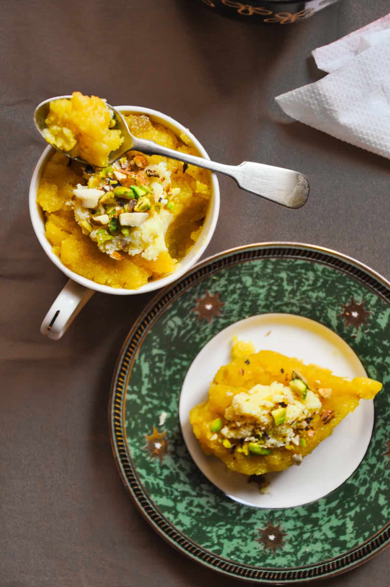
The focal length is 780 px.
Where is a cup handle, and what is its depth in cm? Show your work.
Location: (65, 309)
Edge pixels: (45, 336), (83, 285)
Size in pixels = √((83 − 45)² + (336 − 285)²) = 64 px
Real size ≈ 2.8 cm
Depth = focal length × real size / size in pixels = 780 × 2.8 / 64 = 34.1 cm
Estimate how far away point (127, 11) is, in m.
0.419
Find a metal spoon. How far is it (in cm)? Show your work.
Location: (240, 173)
Edge pixels: (36, 112), (306, 194)
Size in pixels = √((306 − 36)² + (194 − 112)²) = 282 px
Real size ≈ 13.5 cm
Depth = focal length × real size / size in pixels = 780 × 13.5 / 282 = 37.3 cm
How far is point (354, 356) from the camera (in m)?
0.421
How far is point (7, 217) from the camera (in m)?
0.424
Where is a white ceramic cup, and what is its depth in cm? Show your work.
Location: (88, 287)
Edge pixels: (41, 331), (201, 146)
Size in pixels = √((201 − 41)² + (331 − 146)²) = 245 px
Real size ≈ 11.0 cm
Depth = focal length × real size / size in pixels = 780 × 11.0 / 245 = 35.0 cm
